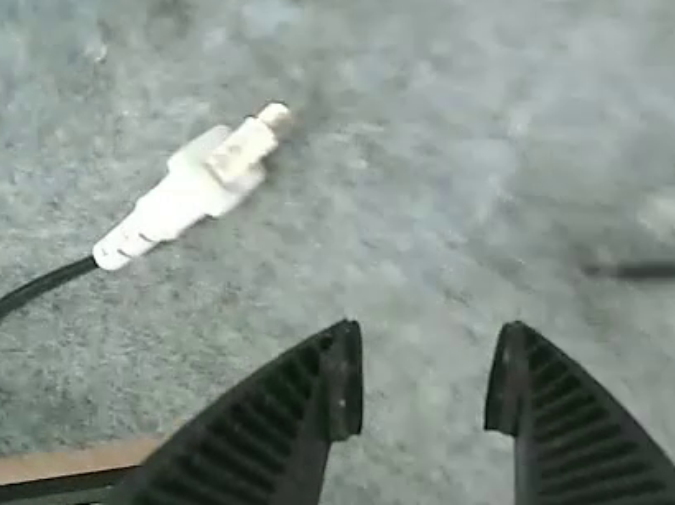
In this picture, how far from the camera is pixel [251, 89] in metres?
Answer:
0.159 m.
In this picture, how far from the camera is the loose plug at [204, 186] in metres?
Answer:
0.159 m.
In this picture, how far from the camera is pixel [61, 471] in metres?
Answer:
0.205 m.
